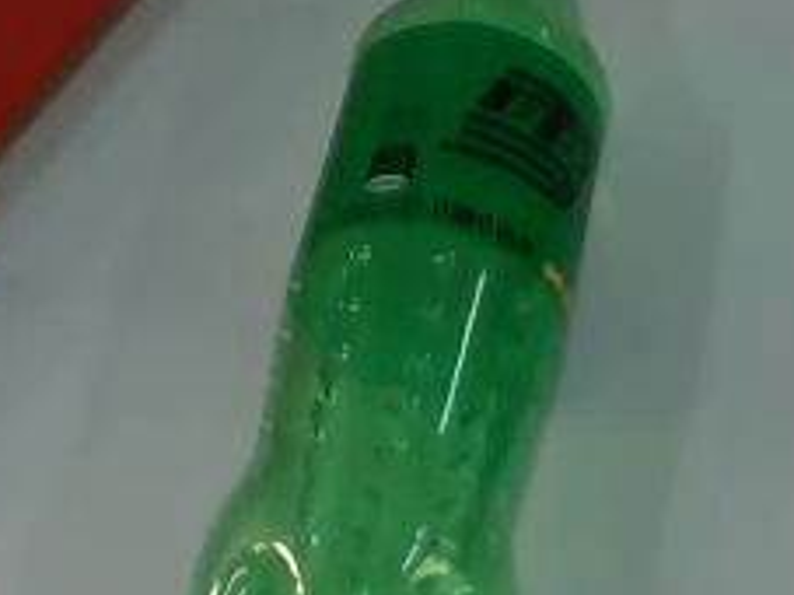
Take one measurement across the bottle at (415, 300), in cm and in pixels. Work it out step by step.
True span ≈ 5.8 cm
Endpoints: (294, 269), (562, 338)
Apparent span = √((562 - 294)² + (338 - 269)²) = 277 px
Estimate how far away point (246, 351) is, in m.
0.49
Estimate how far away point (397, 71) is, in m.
0.47
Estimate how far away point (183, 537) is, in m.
0.46
